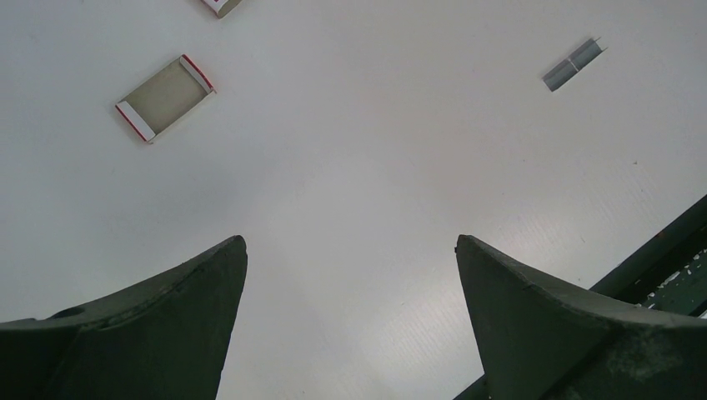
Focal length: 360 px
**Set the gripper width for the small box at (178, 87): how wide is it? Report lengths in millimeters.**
Around 40 mm

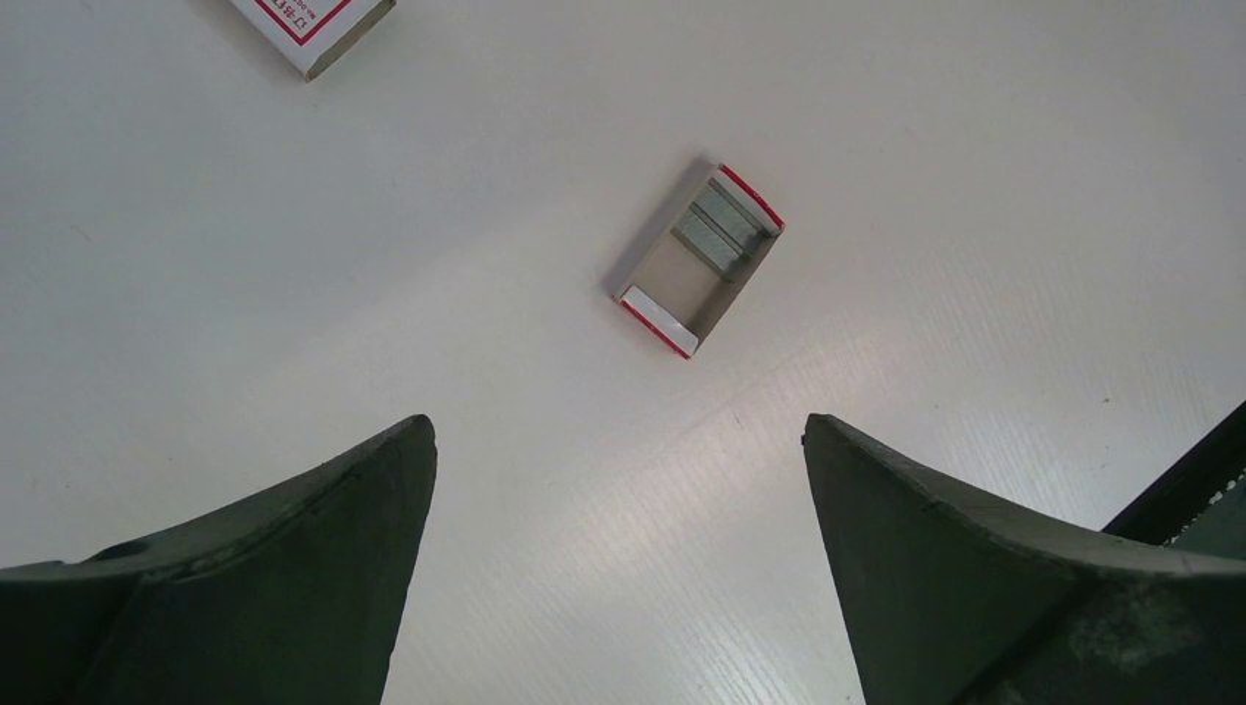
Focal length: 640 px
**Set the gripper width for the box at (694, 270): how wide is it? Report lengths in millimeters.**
Around 39 mm

